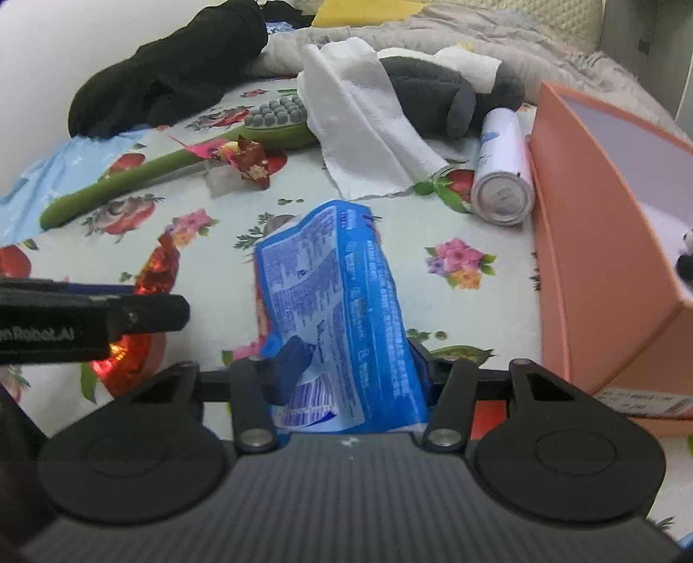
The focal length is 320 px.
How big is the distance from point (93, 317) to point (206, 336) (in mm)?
129

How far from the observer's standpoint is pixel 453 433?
6.3 cm

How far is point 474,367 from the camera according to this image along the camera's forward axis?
97mm

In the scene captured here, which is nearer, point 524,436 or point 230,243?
point 524,436

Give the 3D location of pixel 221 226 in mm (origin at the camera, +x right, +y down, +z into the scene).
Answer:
(-125, -43, 291)

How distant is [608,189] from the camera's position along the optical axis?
134 millimetres

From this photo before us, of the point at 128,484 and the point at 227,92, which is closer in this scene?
the point at 128,484

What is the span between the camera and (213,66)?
20.56 inches

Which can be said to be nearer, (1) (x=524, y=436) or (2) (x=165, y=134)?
(1) (x=524, y=436)

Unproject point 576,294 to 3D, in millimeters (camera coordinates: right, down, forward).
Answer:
(138, 14, 161)

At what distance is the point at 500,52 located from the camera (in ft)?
1.620

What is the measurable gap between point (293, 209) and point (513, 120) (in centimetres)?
29.6

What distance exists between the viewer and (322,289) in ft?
0.542

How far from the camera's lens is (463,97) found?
340 millimetres

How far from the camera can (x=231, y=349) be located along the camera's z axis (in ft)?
0.662

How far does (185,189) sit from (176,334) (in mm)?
211

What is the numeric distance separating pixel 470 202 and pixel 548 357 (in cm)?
18.5

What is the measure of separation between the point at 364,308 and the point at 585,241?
0.146m

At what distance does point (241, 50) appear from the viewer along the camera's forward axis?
55.5 cm

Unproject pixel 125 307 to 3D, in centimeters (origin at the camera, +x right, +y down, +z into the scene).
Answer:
(-9.3, 1.5, 10.9)

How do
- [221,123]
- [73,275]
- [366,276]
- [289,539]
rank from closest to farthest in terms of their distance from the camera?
[289,539] < [366,276] < [73,275] < [221,123]

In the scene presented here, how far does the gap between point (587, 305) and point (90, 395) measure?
33.7 cm

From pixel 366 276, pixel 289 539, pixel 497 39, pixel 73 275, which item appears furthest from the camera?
pixel 497 39
